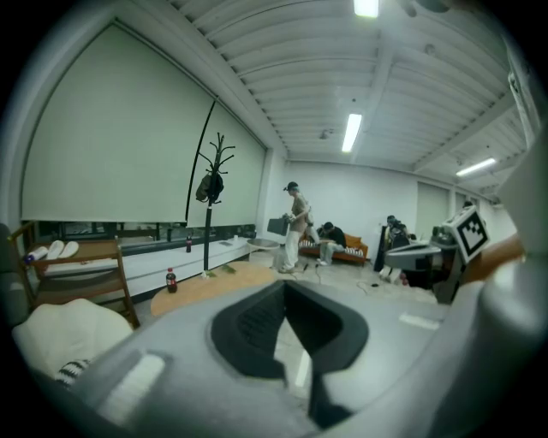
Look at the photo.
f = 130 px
* **sensor-to-point at x=376, y=219 distance:** 3.1 meters
* **the point at x=400, y=187 camera range:** 2.9 meters
* **more distant of the point at x=194, y=143 / the point at x=398, y=172:** the point at x=398, y=172
* **Euclidean the point at x=376, y=219–the point at x=199, y=285:** 4.0 meters
* **the point at x=199, y=285 range from camera:** 0.7 meters
* **distance camera to the point at x=357, y=230:** 3.2 meters
* **the point at x=267, y=164 depth estimate:** 3.0 meters
